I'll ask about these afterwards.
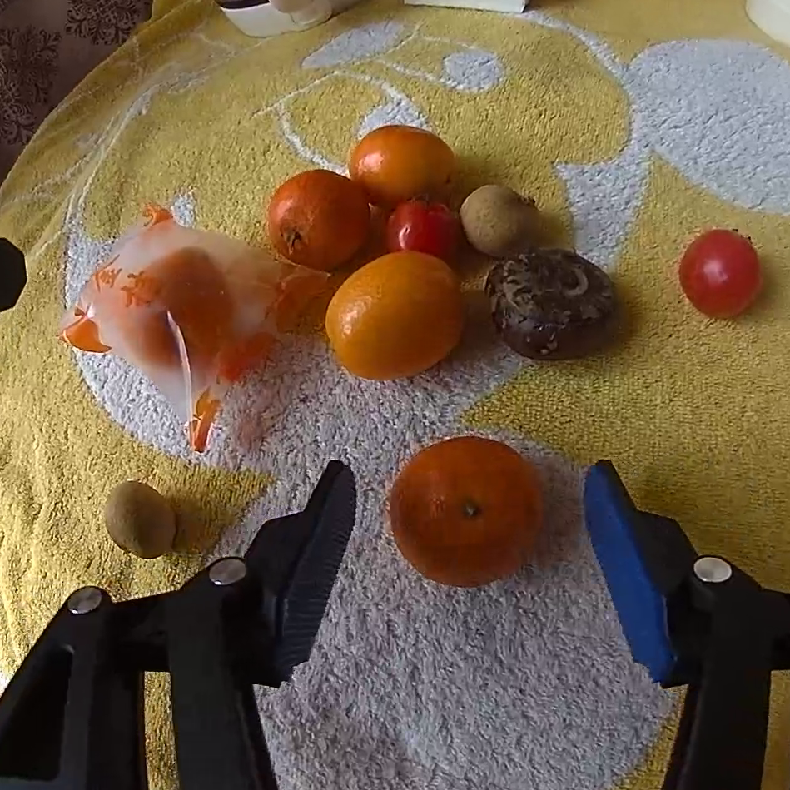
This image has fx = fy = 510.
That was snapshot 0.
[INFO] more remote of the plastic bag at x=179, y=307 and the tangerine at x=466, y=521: the plastic bag
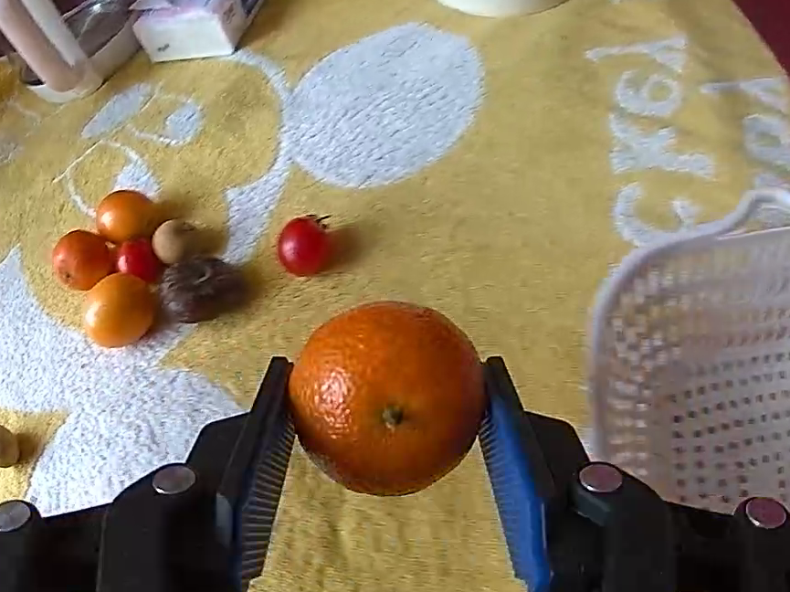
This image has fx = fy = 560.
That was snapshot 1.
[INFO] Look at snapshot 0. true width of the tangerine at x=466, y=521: 1.6 in
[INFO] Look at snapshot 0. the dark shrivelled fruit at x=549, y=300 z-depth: 5.9 in
